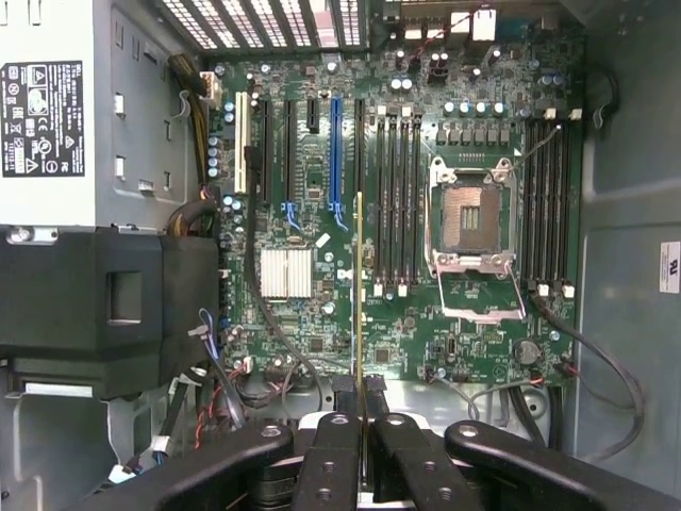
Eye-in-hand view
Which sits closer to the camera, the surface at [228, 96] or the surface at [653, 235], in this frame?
The surface at [653, 235]
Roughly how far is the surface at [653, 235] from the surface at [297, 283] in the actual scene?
26.0 cm
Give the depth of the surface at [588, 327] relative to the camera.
33.7 cm
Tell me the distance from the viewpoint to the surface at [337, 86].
36.4 cm
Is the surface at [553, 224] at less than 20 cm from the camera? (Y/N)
N
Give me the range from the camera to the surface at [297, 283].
36.7 cm
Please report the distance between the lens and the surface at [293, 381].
37.6 cm
